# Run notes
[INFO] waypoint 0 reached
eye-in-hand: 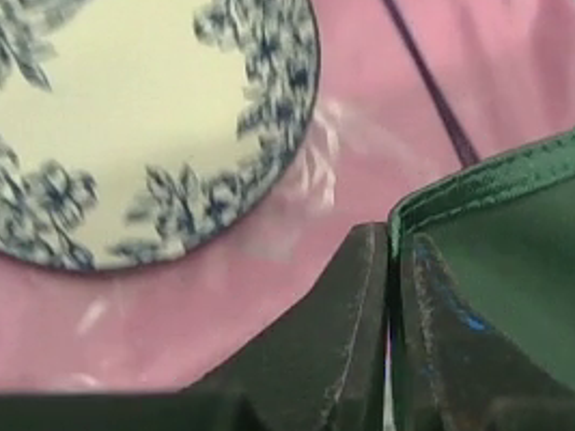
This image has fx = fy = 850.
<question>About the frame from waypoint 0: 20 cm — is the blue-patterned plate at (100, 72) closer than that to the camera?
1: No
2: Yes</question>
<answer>1</answer>
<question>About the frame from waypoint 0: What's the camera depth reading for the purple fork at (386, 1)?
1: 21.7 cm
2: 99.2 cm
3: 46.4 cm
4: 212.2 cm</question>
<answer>3</answer>
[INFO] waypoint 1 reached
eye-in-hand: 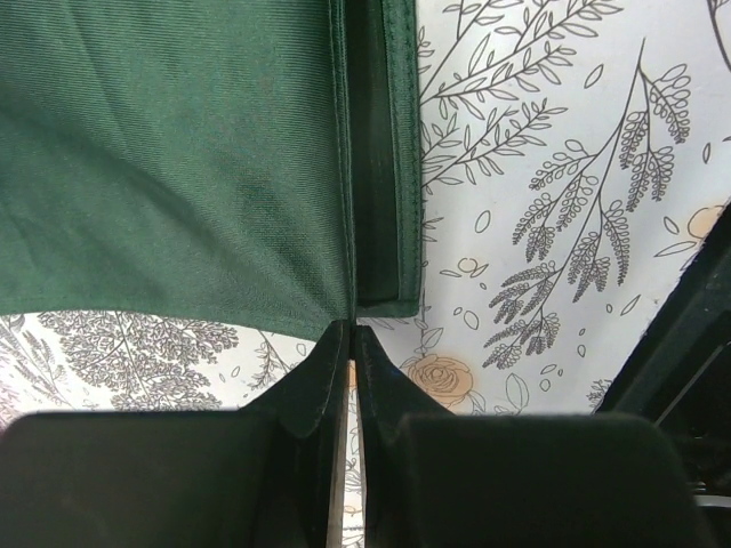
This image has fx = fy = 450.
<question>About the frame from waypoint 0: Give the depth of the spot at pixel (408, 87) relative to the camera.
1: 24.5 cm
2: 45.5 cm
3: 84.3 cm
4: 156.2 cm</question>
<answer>2</answer>
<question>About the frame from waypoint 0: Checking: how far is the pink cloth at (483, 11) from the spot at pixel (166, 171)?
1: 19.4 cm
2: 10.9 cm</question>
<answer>1</answer>
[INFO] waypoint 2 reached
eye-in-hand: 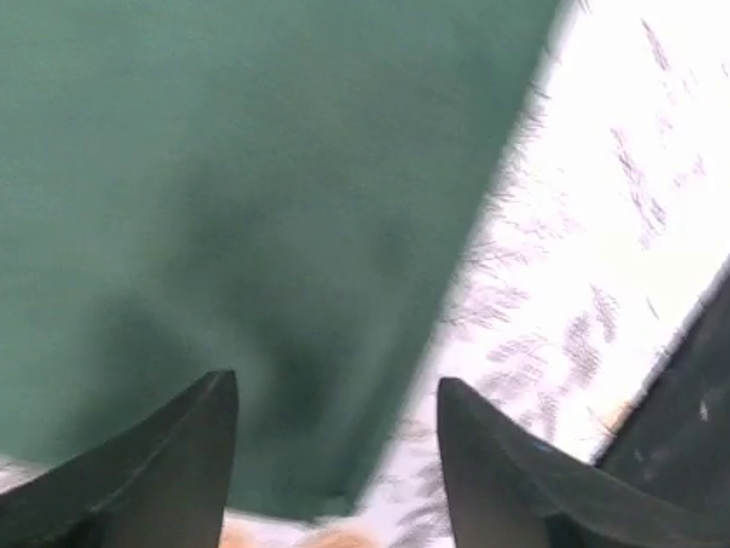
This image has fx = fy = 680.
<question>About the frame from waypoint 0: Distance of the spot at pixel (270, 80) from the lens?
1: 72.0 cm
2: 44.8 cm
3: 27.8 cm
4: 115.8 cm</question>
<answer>2</answer>
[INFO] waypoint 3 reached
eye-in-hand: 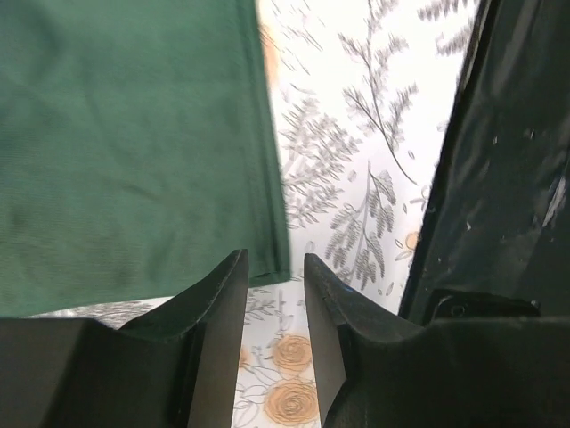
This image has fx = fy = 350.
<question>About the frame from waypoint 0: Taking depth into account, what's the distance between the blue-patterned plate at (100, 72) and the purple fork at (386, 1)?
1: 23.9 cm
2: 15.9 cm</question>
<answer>2</answer>
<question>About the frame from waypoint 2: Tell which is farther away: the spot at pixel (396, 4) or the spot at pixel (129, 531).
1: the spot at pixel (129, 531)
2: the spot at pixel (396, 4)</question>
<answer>2</answer>
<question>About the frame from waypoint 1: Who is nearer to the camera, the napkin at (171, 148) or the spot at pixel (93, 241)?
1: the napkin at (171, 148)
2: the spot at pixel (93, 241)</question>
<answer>1</answer>
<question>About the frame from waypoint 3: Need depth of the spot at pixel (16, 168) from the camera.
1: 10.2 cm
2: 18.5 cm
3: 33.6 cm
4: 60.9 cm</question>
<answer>2</answer>
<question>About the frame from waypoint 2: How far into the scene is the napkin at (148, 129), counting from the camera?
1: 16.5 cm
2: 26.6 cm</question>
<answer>1</answer>
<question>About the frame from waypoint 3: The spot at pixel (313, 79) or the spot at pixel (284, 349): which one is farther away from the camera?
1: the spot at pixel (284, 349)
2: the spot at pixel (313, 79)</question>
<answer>1</answer>
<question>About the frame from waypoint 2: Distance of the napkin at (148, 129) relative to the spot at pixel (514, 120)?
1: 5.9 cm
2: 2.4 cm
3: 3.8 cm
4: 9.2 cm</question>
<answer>4</answer>
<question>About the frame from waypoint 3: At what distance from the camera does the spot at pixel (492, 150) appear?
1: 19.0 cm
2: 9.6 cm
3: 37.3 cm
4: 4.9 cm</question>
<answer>1</answer>
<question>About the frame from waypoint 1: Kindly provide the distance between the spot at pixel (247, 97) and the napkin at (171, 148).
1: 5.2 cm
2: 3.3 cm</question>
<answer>2</answer>
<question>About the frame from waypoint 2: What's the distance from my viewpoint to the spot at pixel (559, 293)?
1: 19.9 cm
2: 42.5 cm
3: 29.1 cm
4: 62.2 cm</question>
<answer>1</answer>
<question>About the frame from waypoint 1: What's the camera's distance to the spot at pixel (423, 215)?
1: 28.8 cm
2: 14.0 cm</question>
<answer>2</answer>
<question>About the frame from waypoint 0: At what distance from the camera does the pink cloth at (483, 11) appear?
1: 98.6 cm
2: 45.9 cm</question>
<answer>2</answer>
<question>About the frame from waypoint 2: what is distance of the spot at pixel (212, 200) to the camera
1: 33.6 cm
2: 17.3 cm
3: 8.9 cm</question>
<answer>2</answer>
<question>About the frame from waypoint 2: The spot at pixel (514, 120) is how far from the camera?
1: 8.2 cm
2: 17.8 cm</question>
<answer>2</answer>
